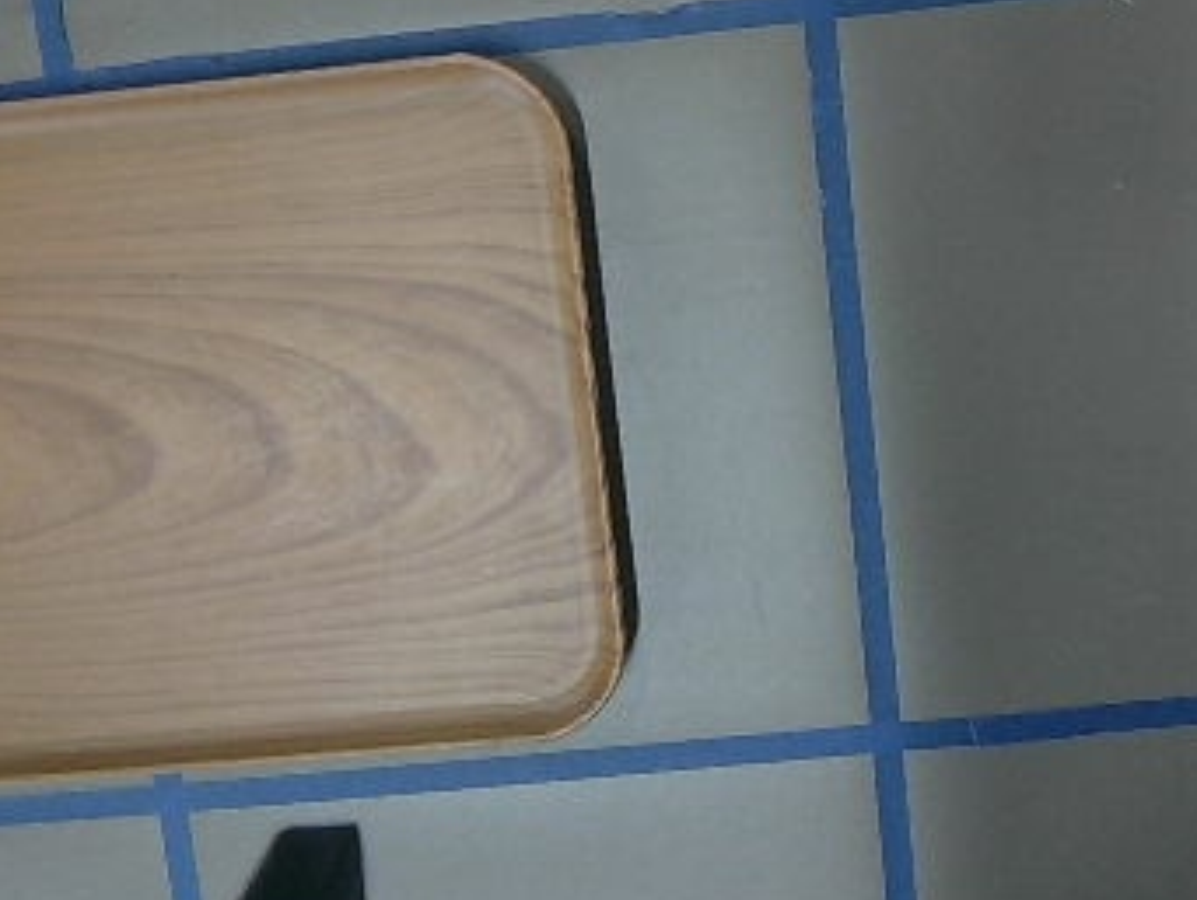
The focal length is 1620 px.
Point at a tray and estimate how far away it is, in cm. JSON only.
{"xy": [117, 432], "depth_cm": 53.2}
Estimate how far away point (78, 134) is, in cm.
52.0
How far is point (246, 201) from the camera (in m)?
0.520
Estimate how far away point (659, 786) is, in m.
0.541
